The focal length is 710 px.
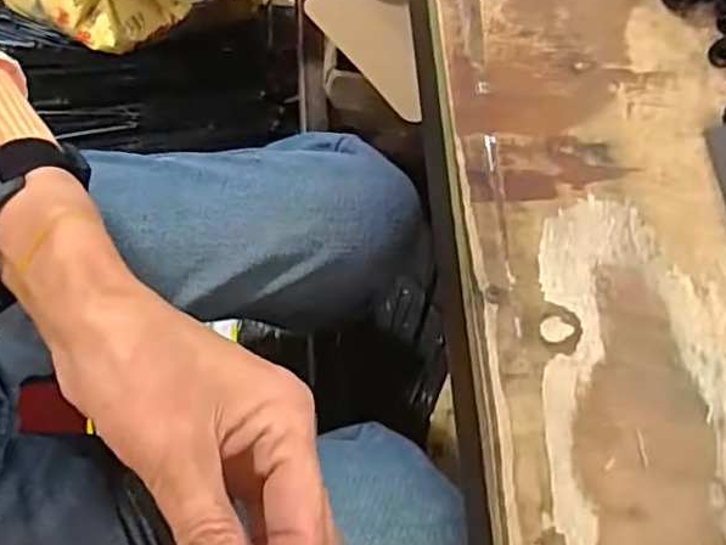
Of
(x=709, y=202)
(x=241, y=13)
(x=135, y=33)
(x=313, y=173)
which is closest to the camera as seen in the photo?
(x=709, y=202)

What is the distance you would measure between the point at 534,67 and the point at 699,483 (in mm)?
244

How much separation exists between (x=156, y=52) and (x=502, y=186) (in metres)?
0.85

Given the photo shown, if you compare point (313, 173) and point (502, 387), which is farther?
point (313, 173)

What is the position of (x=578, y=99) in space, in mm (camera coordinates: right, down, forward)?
(127, -107, 453)

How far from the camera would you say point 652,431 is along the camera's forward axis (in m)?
0.41

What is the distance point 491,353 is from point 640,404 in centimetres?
8.1

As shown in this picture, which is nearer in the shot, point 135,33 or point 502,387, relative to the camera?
point 502,387

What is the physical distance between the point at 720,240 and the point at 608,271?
7.2 cm

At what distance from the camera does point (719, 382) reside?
42.0 cm

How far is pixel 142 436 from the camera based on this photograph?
0.22 meters

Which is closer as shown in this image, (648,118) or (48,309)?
(48,309)

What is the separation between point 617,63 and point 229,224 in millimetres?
266

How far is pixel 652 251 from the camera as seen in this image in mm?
433

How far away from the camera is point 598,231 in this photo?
428 mm

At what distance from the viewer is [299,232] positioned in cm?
47.6

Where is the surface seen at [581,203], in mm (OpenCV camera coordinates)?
(121, -41, 431)

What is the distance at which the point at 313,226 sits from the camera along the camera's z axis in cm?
47.9

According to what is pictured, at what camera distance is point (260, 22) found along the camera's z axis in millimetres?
1288

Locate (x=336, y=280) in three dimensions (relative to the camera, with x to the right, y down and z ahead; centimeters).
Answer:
(-2.2, 0.4, 51.3)

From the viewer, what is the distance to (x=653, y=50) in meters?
0.47

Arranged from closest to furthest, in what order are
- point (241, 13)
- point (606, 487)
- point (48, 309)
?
1. point (48, 309)
2. point (606, 487)
3. point (241, 13)

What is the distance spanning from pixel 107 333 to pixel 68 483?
28.3 centimetres
